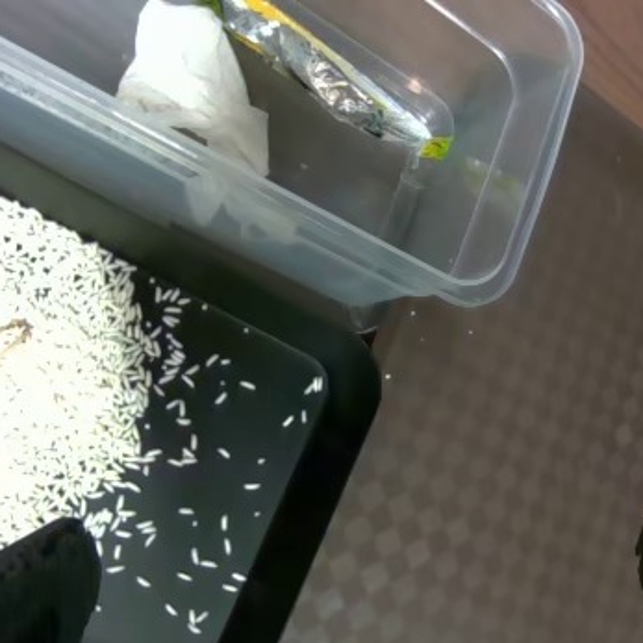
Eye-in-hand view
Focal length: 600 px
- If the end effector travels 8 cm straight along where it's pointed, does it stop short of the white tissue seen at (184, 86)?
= yes
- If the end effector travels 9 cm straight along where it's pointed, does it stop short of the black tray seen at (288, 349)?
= yes
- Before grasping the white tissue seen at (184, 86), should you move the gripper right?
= no
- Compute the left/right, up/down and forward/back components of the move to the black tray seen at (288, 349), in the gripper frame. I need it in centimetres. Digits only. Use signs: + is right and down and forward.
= -3.6, 5.9, 18.2
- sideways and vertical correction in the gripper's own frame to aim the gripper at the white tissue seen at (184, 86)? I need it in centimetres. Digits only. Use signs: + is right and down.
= -7.5, -5.6
